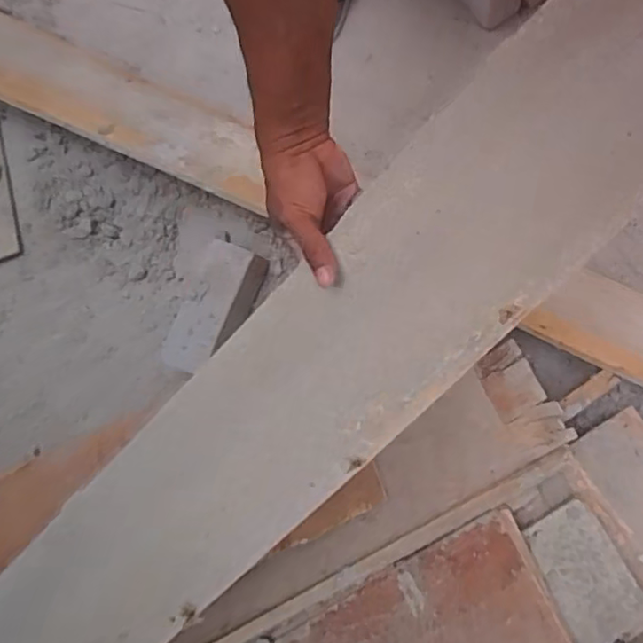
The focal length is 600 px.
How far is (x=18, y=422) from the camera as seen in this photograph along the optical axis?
105.8cm

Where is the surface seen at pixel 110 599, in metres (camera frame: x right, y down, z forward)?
(-0.195, 0.269, 0.687)

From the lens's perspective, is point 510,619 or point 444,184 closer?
point 444,184

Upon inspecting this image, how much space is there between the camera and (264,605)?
844 mm

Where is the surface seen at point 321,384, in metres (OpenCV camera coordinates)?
(0.009, 0.052, 0.560)

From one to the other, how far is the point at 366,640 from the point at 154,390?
0.48m

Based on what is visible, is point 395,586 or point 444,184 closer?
point 444,184

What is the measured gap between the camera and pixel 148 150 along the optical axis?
3.132ft

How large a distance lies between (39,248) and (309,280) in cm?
70.3

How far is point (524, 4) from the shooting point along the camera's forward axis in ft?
3.01

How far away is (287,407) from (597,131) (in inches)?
14.35

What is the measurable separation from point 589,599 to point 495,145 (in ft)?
2.00

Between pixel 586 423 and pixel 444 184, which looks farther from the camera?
pixel 586 423

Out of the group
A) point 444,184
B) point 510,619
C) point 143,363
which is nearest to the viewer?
point 444,184

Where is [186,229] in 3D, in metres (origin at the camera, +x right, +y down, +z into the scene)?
(-0.206, -0.162, 1.040)

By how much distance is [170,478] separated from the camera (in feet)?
2.09

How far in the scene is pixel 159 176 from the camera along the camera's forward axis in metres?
1.05

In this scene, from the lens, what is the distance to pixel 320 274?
522 mm

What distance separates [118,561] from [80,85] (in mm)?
733

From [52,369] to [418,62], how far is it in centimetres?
77.0

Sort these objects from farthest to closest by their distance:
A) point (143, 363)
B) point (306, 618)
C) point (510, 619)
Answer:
1. point (143, 363)
2. point (306, 618)
3. point (510, 619)

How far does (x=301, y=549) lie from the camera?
85.3cm

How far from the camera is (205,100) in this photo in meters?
1.01
